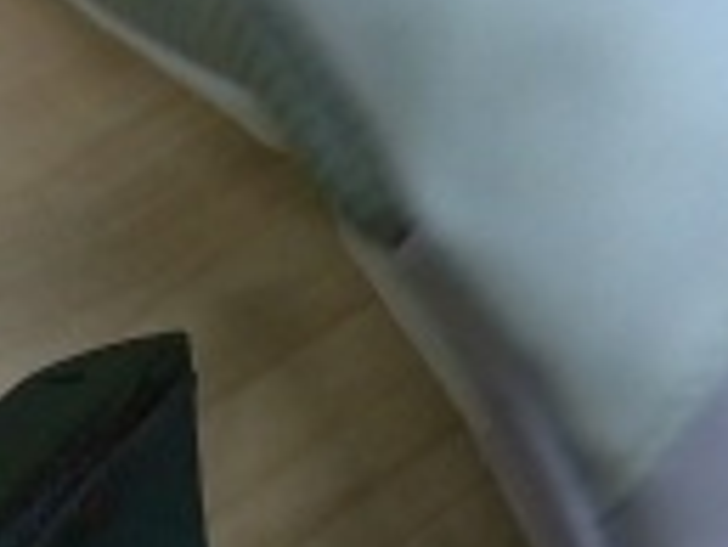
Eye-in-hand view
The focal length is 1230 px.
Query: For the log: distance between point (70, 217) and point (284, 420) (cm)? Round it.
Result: 3cm
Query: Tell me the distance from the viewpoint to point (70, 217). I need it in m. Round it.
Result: 0.13m
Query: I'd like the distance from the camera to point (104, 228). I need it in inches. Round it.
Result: 5in
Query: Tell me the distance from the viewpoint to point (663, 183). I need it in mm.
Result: 76mm
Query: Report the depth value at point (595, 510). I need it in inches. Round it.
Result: 3in
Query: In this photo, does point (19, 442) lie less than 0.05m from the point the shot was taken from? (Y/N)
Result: N
